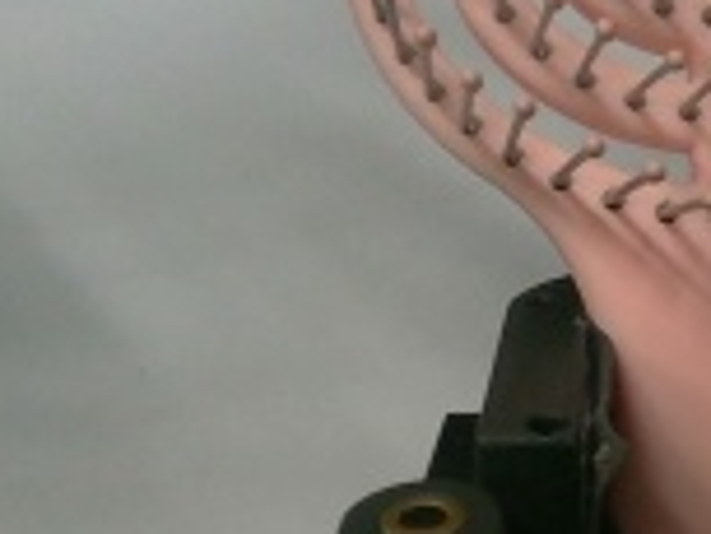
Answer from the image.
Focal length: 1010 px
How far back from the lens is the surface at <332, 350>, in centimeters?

27 centimeters

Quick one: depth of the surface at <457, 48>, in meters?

0.39 meters

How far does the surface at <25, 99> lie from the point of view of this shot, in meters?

0.42 meters

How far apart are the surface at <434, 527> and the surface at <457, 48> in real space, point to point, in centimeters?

34 centimeters

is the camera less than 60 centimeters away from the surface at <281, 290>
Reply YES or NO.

YES

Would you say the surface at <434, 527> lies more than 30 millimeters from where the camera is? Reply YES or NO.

YES

